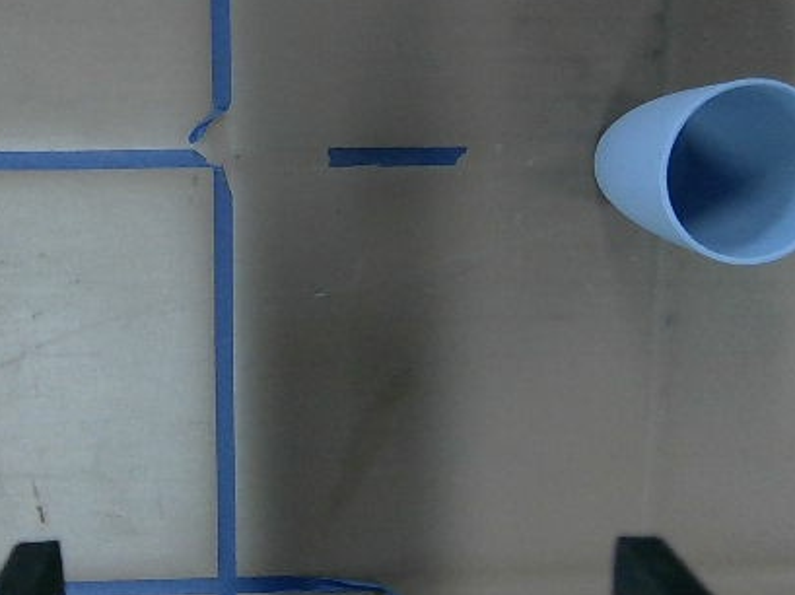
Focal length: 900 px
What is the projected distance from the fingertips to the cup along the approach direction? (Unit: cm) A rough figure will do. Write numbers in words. Thirty centimetres.
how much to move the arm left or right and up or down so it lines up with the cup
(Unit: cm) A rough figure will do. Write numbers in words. Right: twenty-two centimetres, up: five centimetres.
